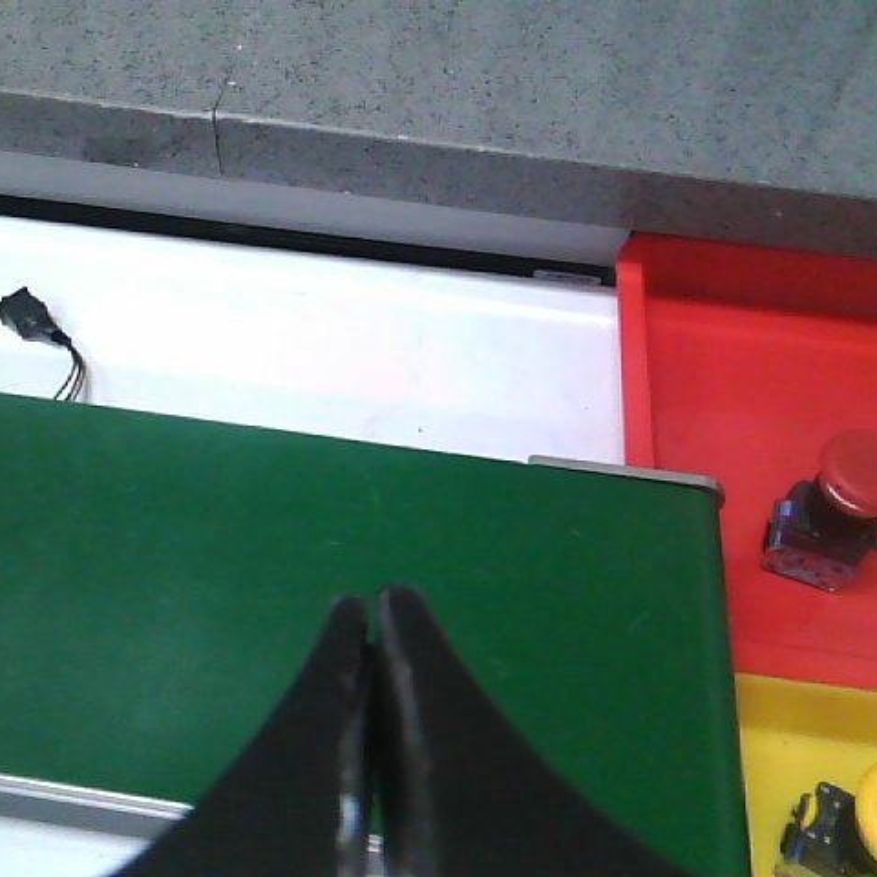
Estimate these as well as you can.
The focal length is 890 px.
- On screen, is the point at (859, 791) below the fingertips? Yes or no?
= Yes.
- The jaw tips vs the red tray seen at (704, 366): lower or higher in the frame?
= Lower.
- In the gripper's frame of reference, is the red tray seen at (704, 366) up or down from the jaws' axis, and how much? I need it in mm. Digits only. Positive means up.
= -71
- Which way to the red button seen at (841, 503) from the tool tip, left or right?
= right
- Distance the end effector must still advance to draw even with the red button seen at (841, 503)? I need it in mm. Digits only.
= 221
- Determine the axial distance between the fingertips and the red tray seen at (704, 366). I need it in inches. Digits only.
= 14.1
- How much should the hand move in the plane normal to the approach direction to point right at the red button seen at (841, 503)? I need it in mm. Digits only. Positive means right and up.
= [185, -85]
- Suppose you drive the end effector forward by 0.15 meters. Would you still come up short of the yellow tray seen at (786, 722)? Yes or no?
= Yes.
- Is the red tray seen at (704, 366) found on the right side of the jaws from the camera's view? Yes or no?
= Yes.
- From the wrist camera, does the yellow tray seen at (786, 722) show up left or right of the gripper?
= right
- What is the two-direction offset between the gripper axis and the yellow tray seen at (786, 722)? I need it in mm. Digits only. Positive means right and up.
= [166, -172]
